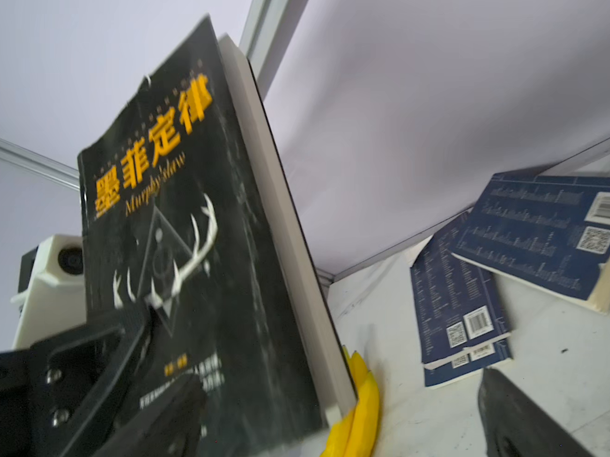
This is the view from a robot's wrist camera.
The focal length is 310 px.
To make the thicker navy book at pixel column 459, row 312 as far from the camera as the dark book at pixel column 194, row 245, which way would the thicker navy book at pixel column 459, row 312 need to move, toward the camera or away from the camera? toward the camera
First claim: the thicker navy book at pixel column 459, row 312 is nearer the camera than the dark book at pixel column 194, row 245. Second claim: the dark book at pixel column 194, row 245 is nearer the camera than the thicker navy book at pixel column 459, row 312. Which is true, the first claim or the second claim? the second claim
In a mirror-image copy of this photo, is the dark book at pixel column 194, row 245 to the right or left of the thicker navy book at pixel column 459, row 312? right
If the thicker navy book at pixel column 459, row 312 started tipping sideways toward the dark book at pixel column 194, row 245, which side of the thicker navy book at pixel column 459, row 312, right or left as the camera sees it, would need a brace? left
